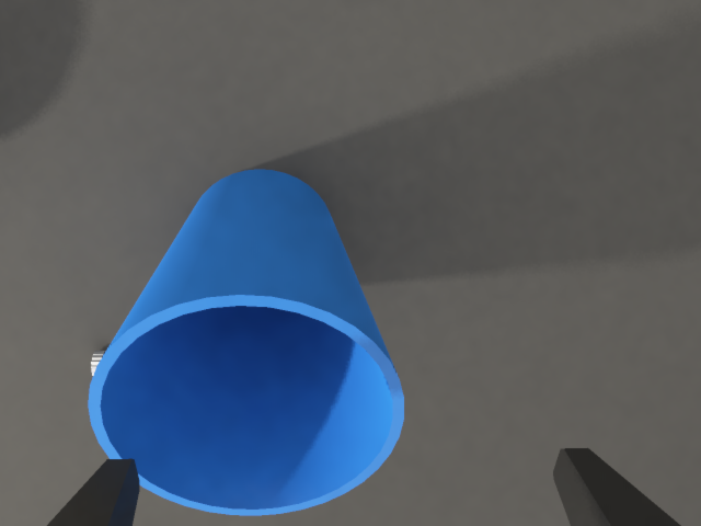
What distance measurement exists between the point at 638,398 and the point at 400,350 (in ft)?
0.408

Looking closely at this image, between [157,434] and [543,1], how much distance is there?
0.180 metres

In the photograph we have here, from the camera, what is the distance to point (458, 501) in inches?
13.08

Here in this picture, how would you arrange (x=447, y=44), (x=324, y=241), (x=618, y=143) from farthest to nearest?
(x=618, y=143) > (x=447, y=44) > (x=324, y=241)

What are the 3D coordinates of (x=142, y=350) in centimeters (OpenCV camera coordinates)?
(-6.2, 2.6, 17.1)

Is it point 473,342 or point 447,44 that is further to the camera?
point 473,342

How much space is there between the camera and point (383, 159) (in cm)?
21.6

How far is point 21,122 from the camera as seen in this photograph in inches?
7.67

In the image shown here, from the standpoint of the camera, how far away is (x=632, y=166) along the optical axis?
227 mm

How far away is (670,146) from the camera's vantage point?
224 millimetres

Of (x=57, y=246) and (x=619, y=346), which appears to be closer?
(x=57, y=246)

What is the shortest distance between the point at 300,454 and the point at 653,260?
0.168m

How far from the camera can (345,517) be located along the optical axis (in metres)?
0.333

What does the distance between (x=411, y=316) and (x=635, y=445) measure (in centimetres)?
15.4

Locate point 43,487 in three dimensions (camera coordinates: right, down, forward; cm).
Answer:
(-16.2, 11.9, 29.9)

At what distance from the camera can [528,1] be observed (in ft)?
0.626

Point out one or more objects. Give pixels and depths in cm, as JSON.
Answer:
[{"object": "cup", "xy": [250, 369], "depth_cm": 20.8}]

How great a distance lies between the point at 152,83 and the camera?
7.58 inches
